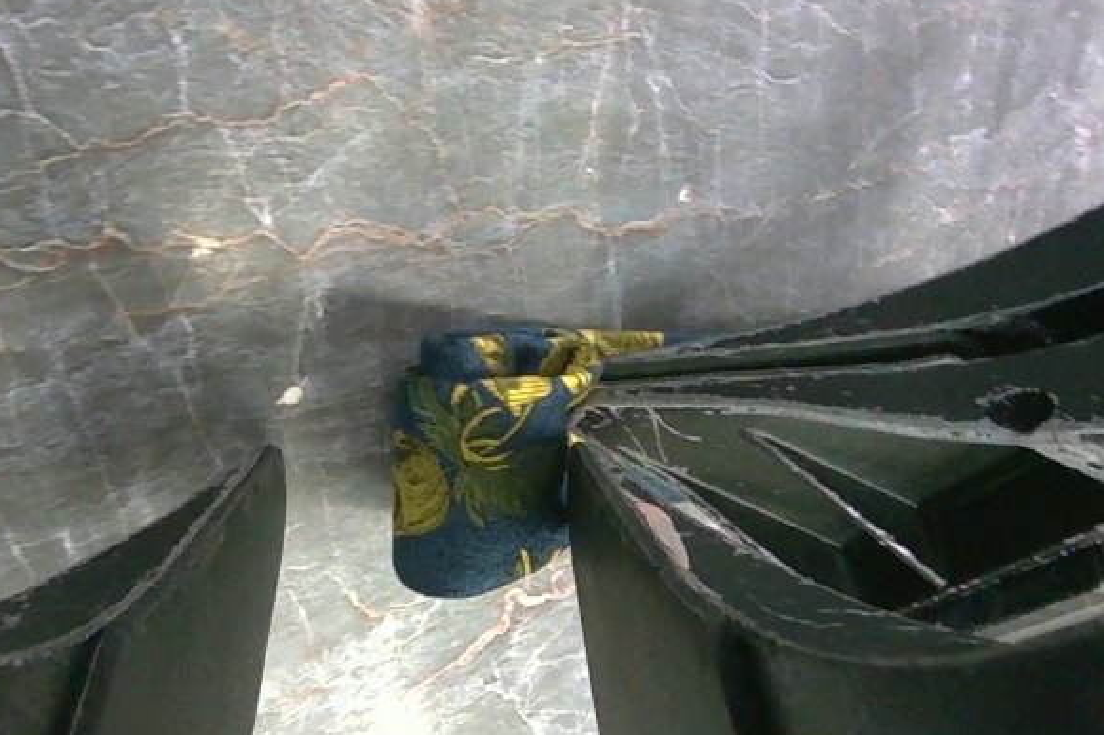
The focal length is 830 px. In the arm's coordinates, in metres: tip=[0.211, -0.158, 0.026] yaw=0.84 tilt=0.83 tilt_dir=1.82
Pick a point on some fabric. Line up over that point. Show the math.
Fabric: pixel (495, 385)
Spot straight below the gripper: (422, 463)
Gap right in the image ≈ 0.005 m
Gap up in the image ≈ 0.017 m
Image right, in the arm's axes = (cos(yaw), sin(yaw)) = (cos(0.84), sin(0.84)) = (0.667, 0.745)
Image up, in the arm's axes = (-sin(yaw), cos(yaw)) = (-0.745, 0.667)
Move = gap right × image right + gap up × image up = 0.005 × (0.667, 0.745) + 0.017 × (-0.745, 0.667) = (-0.009, 0.015) m
Target = tip + move = (0.211, -0.158) + (-0.009, 0.015) = (0.202, -0.143) m
Length of the move = √((-0.009)² + 0.015²) = 0.017 m
Lined up before moving (within 0.02 m)? 0.017 < 0.02, so yes
